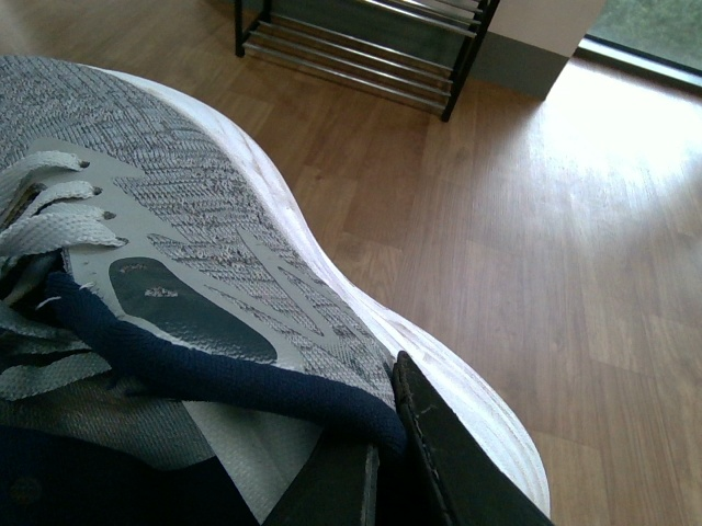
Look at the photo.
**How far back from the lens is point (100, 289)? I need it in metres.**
About 0.083 metres.

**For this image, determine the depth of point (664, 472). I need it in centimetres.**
About 61.0 centimetres.

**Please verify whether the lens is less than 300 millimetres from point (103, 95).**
Yes.

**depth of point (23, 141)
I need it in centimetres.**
About 13.4 centimetres.

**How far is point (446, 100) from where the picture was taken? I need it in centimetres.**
About 106.2 centimetres.

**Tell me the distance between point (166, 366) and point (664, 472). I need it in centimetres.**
About 76.9 centimetres.

